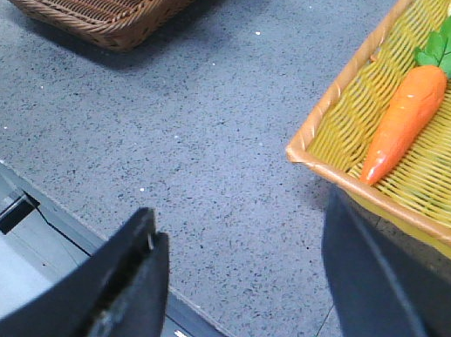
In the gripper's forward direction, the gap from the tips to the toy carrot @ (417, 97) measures 25.7 cm.
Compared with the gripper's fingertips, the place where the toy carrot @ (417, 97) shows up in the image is higher.
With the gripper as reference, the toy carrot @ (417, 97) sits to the right.
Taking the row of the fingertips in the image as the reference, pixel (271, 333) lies below it.
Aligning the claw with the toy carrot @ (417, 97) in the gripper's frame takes 15.3 cm right and 4.3 cm down.
